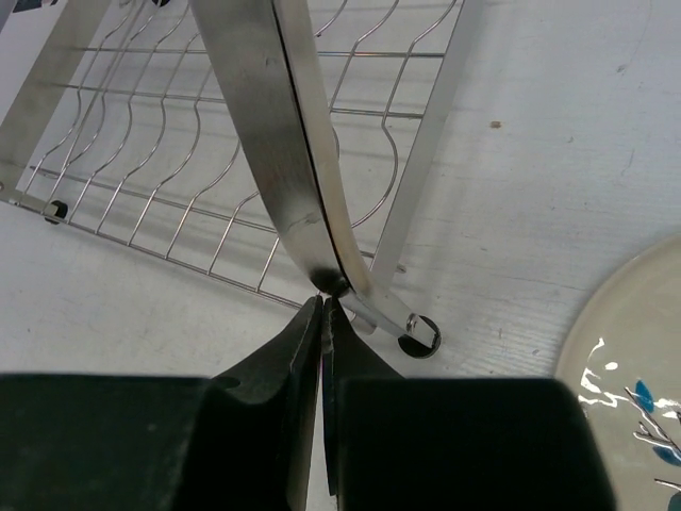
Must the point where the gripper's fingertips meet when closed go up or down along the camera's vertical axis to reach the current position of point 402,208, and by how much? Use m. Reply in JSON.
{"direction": "up", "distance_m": 0.051}

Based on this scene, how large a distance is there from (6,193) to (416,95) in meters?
0.34

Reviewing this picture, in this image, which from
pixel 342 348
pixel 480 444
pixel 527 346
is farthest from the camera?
pixel 527 346

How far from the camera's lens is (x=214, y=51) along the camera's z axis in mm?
72

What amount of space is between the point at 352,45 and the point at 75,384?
341 mm

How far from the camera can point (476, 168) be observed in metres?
0.26

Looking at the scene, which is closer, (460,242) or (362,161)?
(460,242)

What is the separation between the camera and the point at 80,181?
40.9cm

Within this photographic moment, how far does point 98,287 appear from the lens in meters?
0.35

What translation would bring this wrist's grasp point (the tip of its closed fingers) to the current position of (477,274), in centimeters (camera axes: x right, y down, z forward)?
(8.3, -1.0, 8.7)

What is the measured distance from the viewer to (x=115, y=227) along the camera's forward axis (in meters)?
0.37

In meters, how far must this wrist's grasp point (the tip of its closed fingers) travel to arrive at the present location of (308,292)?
0.12

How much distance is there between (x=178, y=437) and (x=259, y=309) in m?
0.26

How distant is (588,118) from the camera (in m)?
0.24

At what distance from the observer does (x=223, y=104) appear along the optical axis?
0.36 meters

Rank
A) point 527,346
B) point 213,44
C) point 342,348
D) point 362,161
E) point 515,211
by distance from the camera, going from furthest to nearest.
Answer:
point 362,161
point 515,211
point 527,346
point 342,348
point 213,44

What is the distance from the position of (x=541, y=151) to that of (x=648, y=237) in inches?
2.89

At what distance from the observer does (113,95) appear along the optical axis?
1.413 ft

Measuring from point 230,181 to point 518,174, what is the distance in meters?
0.21

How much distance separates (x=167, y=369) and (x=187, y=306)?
48mm

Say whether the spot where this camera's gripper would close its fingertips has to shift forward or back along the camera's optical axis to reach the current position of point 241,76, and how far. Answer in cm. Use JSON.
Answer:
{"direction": "back", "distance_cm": 7.5}

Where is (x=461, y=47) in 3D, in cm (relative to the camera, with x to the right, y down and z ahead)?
(8.3, -14.8, 28.6)

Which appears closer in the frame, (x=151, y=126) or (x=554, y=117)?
(x=554, y=117)

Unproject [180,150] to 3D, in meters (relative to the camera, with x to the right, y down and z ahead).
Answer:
(-0.140, -0.097, 0.363)

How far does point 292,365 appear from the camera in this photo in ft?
0.28

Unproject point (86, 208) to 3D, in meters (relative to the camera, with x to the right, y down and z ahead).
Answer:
(-0.242, -0.051, 0.393)
